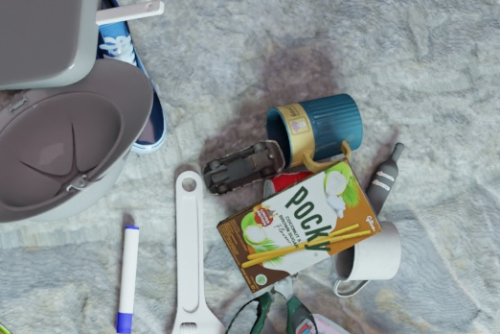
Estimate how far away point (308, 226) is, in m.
1.115
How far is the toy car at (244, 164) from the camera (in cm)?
117.0
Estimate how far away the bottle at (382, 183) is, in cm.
121.8
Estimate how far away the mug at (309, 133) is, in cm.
116.5
